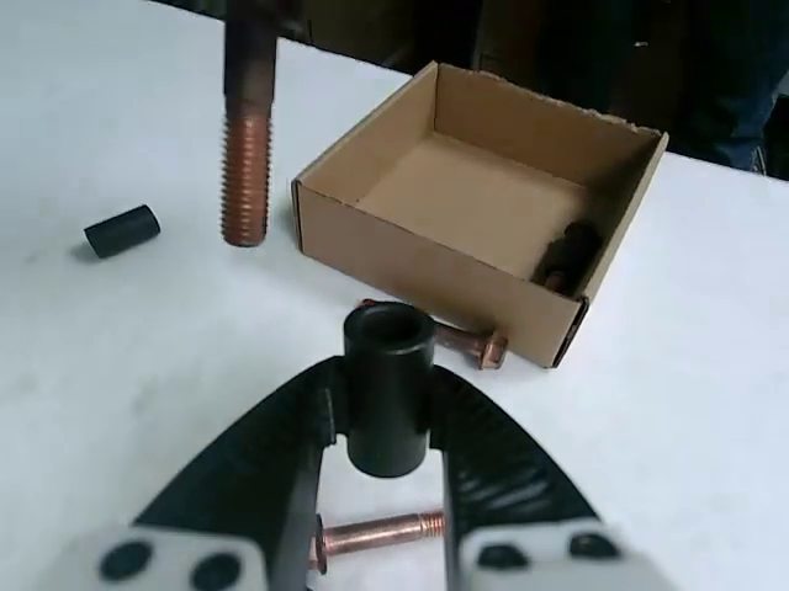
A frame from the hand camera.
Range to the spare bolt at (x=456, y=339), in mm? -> 268
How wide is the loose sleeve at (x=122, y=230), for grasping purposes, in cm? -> 1.8
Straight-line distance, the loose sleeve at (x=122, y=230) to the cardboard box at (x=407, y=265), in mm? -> 154
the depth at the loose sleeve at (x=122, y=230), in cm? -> 29.6
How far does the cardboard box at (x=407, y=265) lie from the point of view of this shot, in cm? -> 27.1
